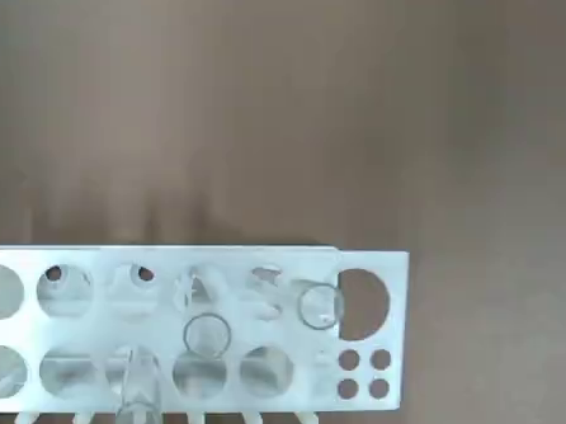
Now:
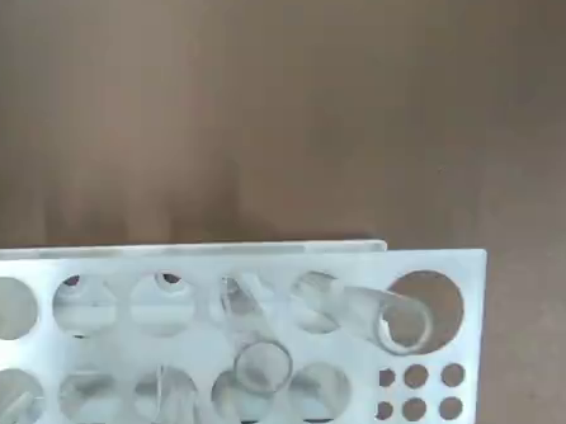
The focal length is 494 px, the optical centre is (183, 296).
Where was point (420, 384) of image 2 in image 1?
[353, 366]
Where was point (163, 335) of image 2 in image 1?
[132, 319]
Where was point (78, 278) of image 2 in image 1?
[60, 269]
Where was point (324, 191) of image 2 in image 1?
[284, 201]
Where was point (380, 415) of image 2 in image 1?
[318, 393]
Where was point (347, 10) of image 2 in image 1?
[306, 44]
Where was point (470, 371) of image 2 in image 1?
[395, 357]
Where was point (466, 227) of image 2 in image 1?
[409, 238]
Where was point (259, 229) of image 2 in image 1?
[225, 234]
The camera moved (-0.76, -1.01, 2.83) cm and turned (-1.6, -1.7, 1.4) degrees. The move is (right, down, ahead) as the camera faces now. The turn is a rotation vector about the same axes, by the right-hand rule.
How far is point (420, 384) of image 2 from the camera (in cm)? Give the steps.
Match in image 1: (353, 366)
Lens distortion: small
Corrected for the turn = (353, 366) rotated by (1.6, 1.7, -1.4) degrees = (370, 348)
Shift in x = 370 - 420 = -50 px
Pixels from centre = 370 - 183 = 187 px
Depth = (focal length * move right - pixels from centre * move ahead) / shift = (494 * (-0.76) - 187 * 2.83) / (-50) = (-375.44 - 529.21) / (-50) = -904.65 / (-50) = 18.1 cm
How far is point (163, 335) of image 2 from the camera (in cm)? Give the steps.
Match in image 1: (132, 319)
Lens distortion: small
Corrected for the turn = (132, 319) rotated by (1.6, 1.7, -1.4) degrees = (147, 306)
Shift in y = 306 - 335 = -29 px
Pixels from centre = 306 - 296 = 10 px
Depth = (focal length * move down - pixels from centre * move ahead) / shift = (494 * (-1.01) - 10 * 2.83) / (-29) = (-498.94 - 28.3) / (-29) = -527.24 / (-29) = 18.2 cm
